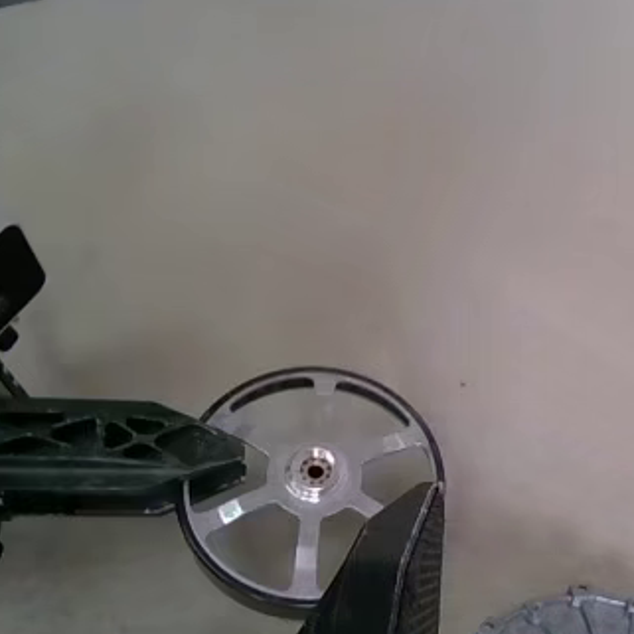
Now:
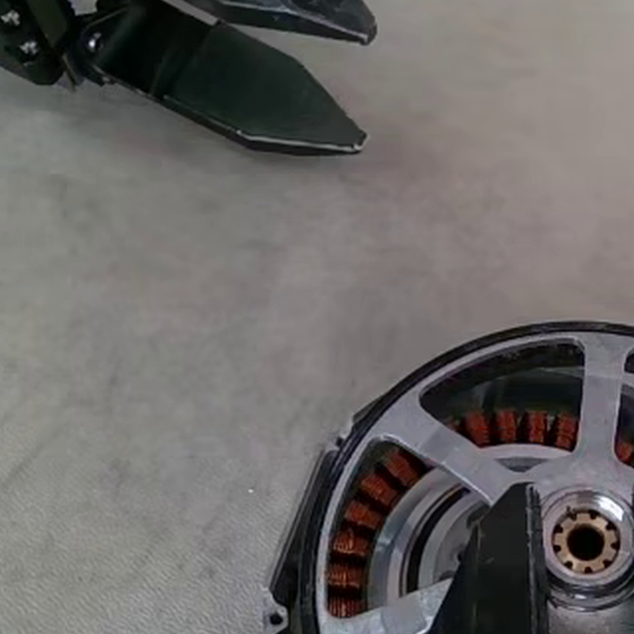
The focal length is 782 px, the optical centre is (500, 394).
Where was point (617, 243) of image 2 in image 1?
hidden
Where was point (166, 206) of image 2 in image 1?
out of view
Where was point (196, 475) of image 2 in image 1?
out of view
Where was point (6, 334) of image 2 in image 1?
out of view
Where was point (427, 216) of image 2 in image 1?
out of view
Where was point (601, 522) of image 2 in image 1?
out of view
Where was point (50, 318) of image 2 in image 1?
out of view
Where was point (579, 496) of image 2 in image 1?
out of view
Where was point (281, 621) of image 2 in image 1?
on the gripper
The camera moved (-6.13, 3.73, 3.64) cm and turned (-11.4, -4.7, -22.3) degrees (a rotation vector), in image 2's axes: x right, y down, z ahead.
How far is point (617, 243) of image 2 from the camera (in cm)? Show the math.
Same point in image 1: hidden, so can't triangulate
Depth by eye ≈ 21.1 cm
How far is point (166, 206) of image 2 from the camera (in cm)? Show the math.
Same point in image 1: out of view, so can't triangulate
Depth by eye ≈ 18.7 cm
